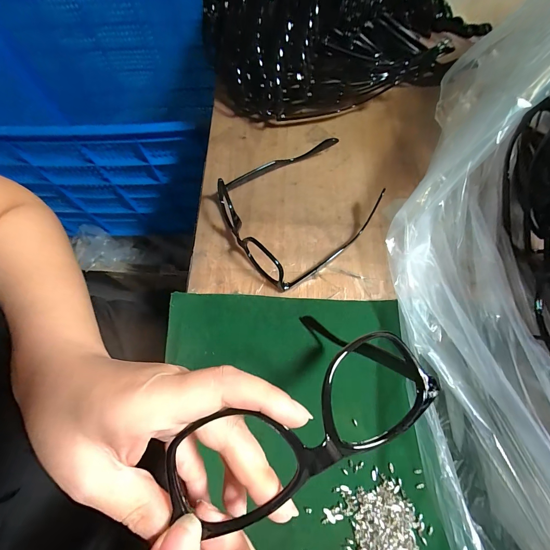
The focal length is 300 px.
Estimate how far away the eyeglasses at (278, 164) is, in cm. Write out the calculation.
Opposite edges: (261, 276), (383, 188)
True span ≈ 17.0 cm
Apparent span = sqrt((383 - 261)^2 + (276 - 188)^2) = 150 px
Distance from the camera = focal length * true span / apparent span = 300 * 17.0 / 150 = 34.0 cm
